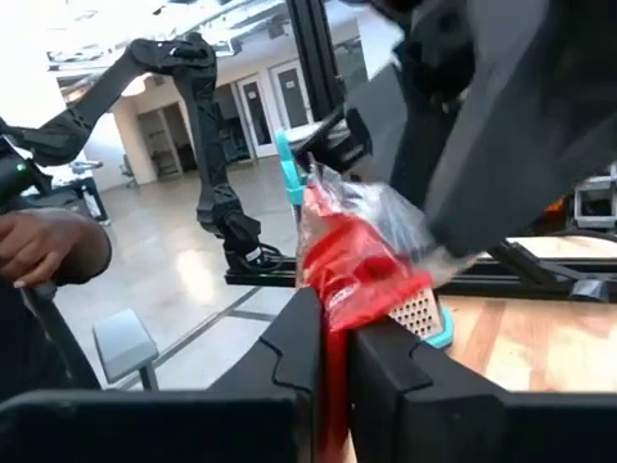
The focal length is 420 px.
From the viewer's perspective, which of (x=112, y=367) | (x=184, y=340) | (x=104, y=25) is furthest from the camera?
(x=104, y=25)

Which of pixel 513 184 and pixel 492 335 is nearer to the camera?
pixel 513 184

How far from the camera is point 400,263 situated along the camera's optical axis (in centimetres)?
9.0

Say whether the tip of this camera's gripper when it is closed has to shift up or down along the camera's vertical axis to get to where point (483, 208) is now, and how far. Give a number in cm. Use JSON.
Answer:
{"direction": "up", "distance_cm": 2.4}

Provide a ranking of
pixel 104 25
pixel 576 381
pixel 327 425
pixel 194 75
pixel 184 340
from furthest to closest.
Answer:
pixel 104 25
pixel 184 340
pixel 194 75
pixel 576 381
pixel 327 425

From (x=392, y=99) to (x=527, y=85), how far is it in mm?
59

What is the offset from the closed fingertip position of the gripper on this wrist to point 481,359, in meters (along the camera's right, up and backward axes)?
(0.166, -0.107, -0.309)

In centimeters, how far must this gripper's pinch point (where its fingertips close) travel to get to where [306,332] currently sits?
3.2

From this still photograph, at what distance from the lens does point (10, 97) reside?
152.33 inches

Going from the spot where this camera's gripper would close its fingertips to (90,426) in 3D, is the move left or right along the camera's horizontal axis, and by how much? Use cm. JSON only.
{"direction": "left", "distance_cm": 2.2}

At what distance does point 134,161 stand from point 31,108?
1.098 meters

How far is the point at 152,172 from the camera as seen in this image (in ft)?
15.081

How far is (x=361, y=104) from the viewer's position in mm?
171

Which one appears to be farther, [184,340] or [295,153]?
[184,340]

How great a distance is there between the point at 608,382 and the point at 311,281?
373 mm

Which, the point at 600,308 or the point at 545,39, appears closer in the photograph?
the point at 545,39

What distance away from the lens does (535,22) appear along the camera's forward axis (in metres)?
0.100

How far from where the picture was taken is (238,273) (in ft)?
2.422

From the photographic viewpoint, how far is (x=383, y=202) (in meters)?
0.099

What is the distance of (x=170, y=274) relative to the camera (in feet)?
11.363

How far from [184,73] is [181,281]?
2877mm

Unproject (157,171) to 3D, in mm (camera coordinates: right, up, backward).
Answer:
(-1714, 677, -4605)

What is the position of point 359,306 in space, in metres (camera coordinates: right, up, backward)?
(0.010, -0.015, -0.085)

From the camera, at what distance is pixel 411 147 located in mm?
133

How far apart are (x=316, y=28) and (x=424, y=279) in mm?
445

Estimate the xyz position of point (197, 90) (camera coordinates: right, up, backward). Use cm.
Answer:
(-16.3, 20.5, -59.6)
